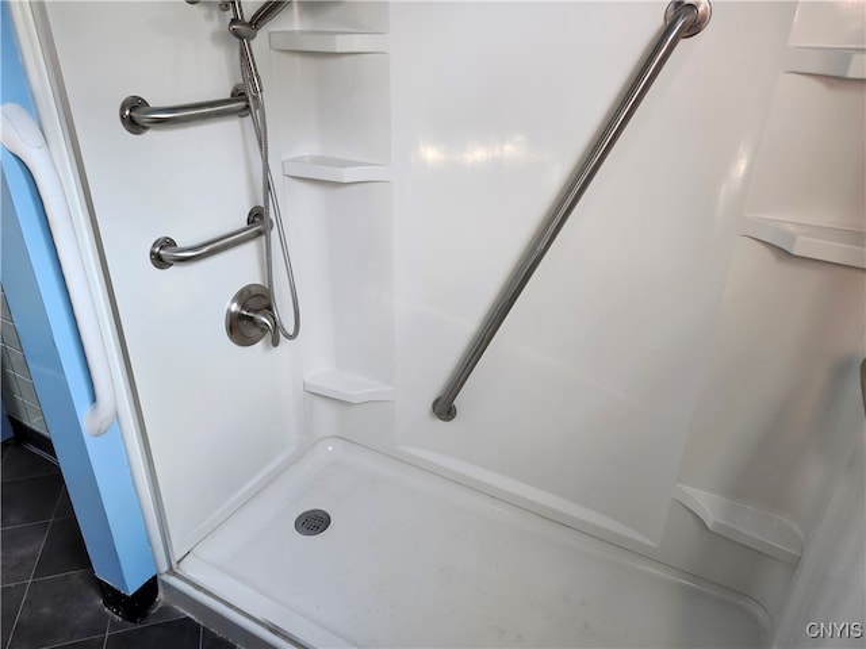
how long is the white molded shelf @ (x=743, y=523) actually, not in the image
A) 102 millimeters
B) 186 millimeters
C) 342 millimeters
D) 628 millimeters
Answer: C
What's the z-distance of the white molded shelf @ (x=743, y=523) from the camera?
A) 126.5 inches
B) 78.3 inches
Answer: B
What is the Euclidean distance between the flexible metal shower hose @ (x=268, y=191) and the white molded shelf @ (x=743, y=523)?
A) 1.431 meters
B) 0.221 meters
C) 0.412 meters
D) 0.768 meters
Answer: A
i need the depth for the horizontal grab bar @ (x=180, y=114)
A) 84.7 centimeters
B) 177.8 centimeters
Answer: B
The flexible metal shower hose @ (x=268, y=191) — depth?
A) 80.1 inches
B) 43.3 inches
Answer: A
